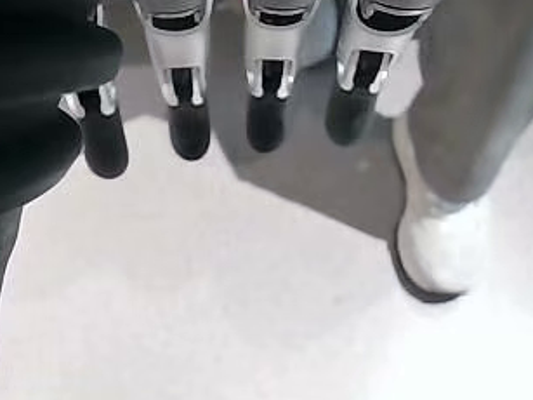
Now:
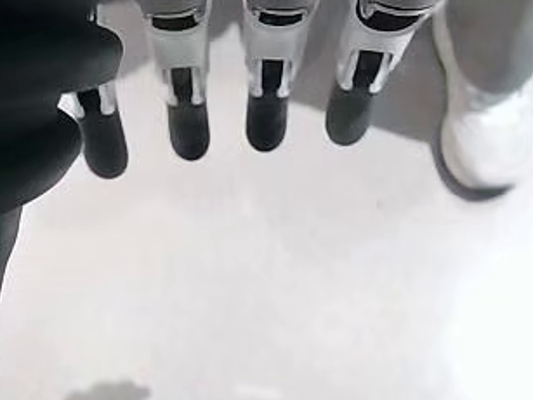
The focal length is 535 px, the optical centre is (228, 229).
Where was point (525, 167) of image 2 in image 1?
[477, 275]
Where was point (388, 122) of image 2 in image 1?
[349, 217]
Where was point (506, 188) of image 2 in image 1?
[458, 294]
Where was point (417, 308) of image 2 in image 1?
out of view
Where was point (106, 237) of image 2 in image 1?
[45, 312]
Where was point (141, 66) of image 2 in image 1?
hidden
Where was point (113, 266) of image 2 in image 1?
[50, 346]
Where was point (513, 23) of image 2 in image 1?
[477, 142]
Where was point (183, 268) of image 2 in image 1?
[127, 353]
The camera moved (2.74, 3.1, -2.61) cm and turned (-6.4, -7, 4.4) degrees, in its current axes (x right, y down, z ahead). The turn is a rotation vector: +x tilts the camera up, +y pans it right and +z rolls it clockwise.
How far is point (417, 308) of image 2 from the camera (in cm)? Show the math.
In image 1: out of view, so can't triangulate
Depth ≈ 62.5 cm
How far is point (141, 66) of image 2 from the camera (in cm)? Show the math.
In image 1: hidden, so can't triangulate
Depth ≈ 81.8 cm
